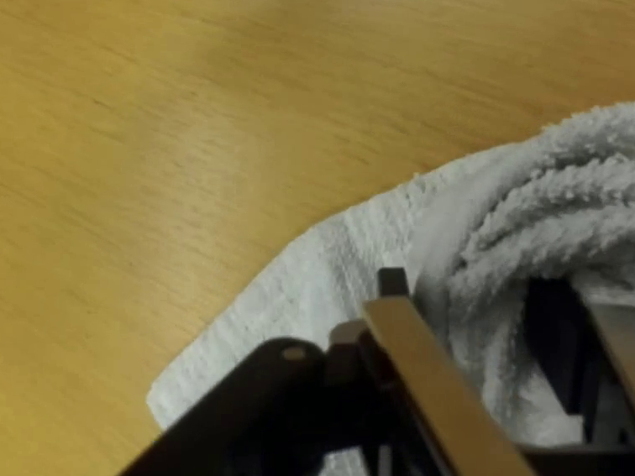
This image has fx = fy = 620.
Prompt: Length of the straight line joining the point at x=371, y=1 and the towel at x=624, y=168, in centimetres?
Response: About 11.4 centimetres.

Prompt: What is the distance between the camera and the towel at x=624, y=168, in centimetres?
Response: Depth: 13.7 centimetres.

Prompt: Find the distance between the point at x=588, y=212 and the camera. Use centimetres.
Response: About 13.8 centimetres.

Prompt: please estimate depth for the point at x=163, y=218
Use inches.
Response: I'd say 10.2 inches.

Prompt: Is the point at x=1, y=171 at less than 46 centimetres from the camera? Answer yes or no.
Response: Yes

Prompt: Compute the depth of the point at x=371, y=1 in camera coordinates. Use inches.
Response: Looks like 8.4 inches.

